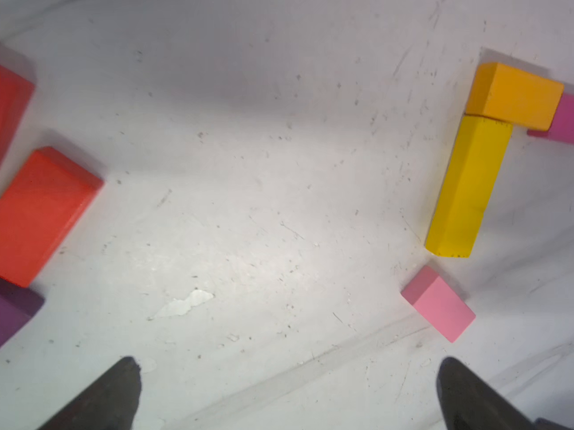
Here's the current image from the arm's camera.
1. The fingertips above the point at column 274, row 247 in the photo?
no
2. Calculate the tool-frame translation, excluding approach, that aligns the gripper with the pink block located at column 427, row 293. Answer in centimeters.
9.9 centimeters right; 6.3 centimeters down
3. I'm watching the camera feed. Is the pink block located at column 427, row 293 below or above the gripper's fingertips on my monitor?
above
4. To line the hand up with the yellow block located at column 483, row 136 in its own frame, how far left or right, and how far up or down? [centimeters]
12.3 centimeters right; 3.9 centimeters up
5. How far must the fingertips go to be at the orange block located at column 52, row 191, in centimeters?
about 13.0 centimeters
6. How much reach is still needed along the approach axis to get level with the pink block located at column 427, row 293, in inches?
about 4.1 inches
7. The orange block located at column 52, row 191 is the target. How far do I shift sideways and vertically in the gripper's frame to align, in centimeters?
10.9 centimeters left; 3.2 centimeters up
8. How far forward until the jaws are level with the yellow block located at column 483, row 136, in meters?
about 0.127 meters
